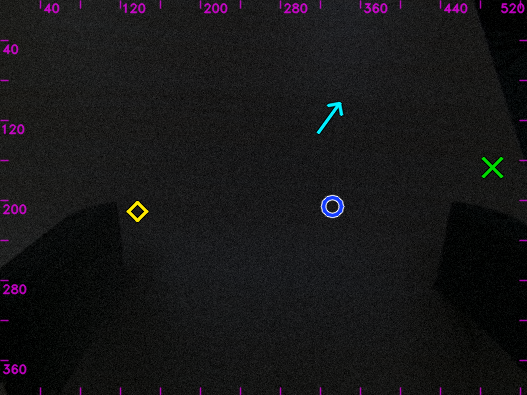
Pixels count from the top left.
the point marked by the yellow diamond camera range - 11 cm
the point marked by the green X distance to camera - 12 cm
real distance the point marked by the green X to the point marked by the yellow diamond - 12 cm
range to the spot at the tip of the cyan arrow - 13 cm
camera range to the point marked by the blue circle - 11 cm
